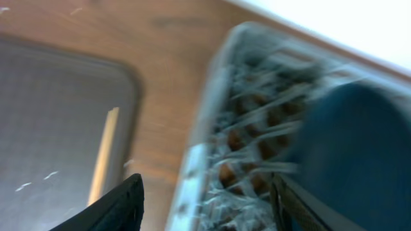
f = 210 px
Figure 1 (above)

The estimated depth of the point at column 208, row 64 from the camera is 35.7 centimeters.
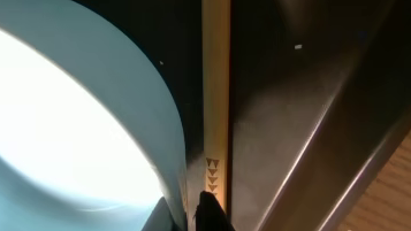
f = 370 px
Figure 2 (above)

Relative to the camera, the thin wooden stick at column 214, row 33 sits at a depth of 10.3 centimeters.
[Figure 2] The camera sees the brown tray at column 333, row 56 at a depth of 10.5 centimeters.
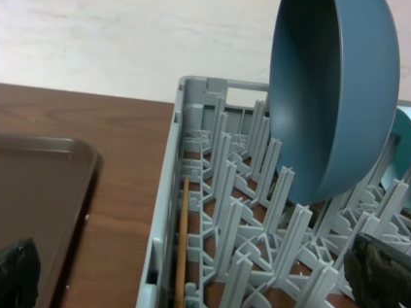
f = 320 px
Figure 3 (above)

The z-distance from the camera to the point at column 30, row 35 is 54.9 centimeters.
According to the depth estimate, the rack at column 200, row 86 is 46.4 centimeters from the camera.
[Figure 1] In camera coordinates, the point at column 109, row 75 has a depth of 31.2 centimeters.
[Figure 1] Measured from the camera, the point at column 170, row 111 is 32.6 centimeters away.
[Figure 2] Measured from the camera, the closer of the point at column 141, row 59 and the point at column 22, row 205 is the point at column 141, row 59.
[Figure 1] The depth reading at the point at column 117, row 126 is 30.1 centimeters.
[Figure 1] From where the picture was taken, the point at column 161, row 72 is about 33.6 centimeters away.
